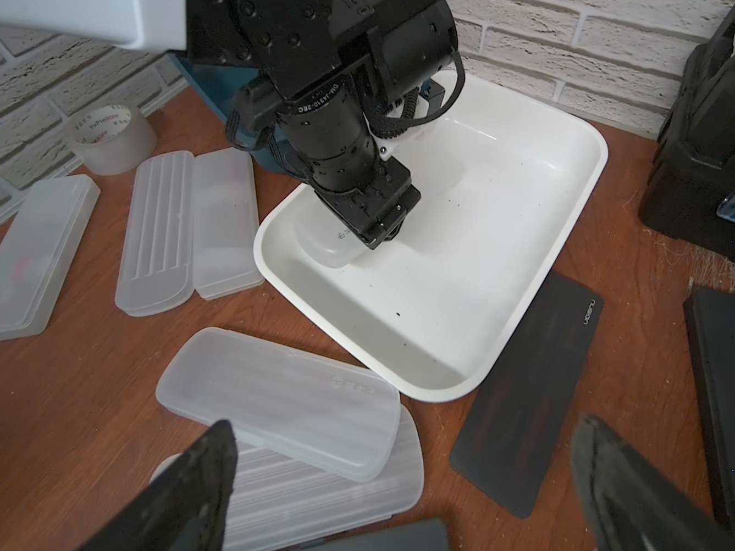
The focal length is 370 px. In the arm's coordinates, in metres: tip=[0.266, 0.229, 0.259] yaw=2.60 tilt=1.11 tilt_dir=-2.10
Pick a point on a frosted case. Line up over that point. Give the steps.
Frosted case: pixel (326, 247)
Going straight down, the gripper lands at: (416, 497)
Error right in the picture: about -0.093 m
Error up in the picture: about 0.201 m
Picture right, in the arm's axes = (cos(yaw), sin(yaw)) = (cos(2.60), sin(2.60)) = (-0.857, 0.516)
Picture up, in the arm's axes = (-sin(yaw), cos(yaw)) = (-0.516, -0.857)
Move = error right * picture right + error up * picture up = -0.093 * (-0.857, 0.516) + 0.201 * (-0.516, -0.857) = (-0.024, -0.220) m
Goal = tip + move = (0.266, 0.229) + (-0.024, -0.220) = (0.242, 0.009) m
Length of the move = sqrt((-0.024)^2 + (-0.220)^2) = 0.221 m
Lined up before the move (within 0.02 m)? 0.221 >= 0.02, so no
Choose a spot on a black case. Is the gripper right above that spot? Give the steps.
Black case: pixel (526, 390)
Going straight down, the gripper lands at: (416, 497)
Error right in the picture: about 0.096 m
Error up in the picture: about 0.072 m
Picture right, in the arm's axes = (cos(yaw), sin(yaw)) = (cos(2.60), sin(2.60)) = (-0.857, 0.516)
Picture up, in the arm's axes = (-sin(yaw), cos(yaw)) = (-0.516, -0.857)
Move = error right * picture right + error up * picture up = 0.096 * (-0.857, 0.516) + 0.072 * (-0.516, -0.857) = (-0.119, -0.012) m
Goal = tip + move = (0.266, 0.229) + (-0.119, -0.012) = (0.147, 0.217) m
Length of the move = sqrt((-0.119)^2 + (-0.012)^2) = 0.120 m
Lined up (within 0.02 m)? 0.120 >= 0.02, so no
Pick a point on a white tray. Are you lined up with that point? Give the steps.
White tray: pixel (469, 305)
Going straight down, the gripper lands at: (416, 497)
Error right in the picture: about 0.055 m
Error up in the picture: about 0.155 m
Picture right, in the arm's axes = (cos(yaw), sin(yaw)) = (cos(2.60), sin(2.60)) = (-0.857, 0.516)
Picture up, in the arm's axes = (-sin(yaw), cos(yaw)) = (-0.516, -0.857)
Move = error right * picture right + error up * picture up = 0.055 * (-0.857, 0.516) + 0.155 * (-0.516, -0.857) = (-0.127, -0.104) m
Goal = tip + move = (0.266, 0.229) + (-0.127, -0.104) = (0.139, 0.125) m
Length of the move = sqrt((-0.127)^2 + (-0.104)^2) = 0.164 m
Lined up (within 0.02 m)? 0.164 >= 0.02, so no
